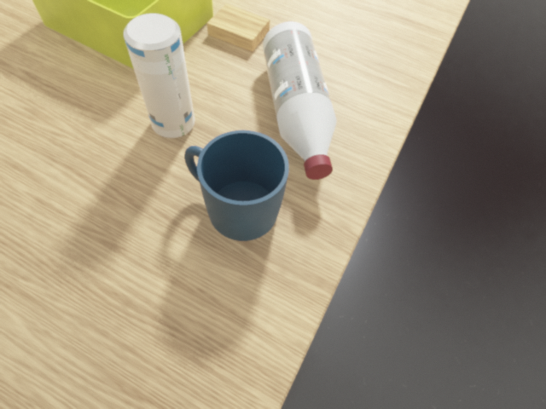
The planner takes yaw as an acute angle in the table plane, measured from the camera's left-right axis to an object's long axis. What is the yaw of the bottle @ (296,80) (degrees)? 82
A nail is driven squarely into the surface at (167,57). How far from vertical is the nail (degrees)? 90
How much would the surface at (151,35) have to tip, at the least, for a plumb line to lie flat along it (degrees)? 90
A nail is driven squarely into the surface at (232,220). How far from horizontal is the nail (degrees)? 2
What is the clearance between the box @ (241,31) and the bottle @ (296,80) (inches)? 1.2
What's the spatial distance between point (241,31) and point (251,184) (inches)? 9.9
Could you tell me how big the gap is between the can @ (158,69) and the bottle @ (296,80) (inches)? 3.9
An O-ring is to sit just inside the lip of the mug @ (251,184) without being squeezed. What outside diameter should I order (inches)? 3.0
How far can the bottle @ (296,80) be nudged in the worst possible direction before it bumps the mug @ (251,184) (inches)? 1.2
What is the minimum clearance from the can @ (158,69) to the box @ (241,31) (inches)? 5.6
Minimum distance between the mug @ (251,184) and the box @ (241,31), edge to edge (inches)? 8.8
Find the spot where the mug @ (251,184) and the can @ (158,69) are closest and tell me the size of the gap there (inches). 2.5
